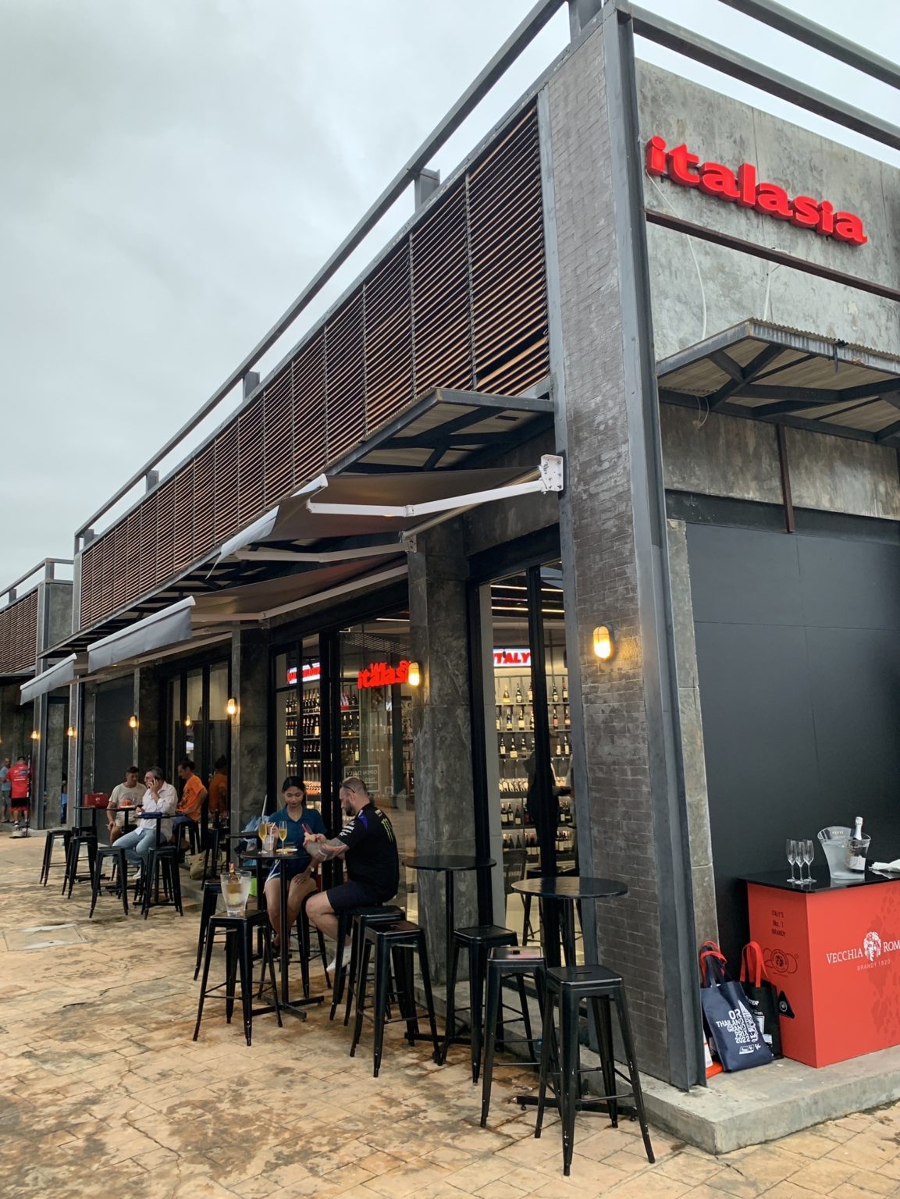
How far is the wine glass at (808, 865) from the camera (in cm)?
443.0
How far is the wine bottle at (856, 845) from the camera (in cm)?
463.3
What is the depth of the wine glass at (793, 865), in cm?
443.0
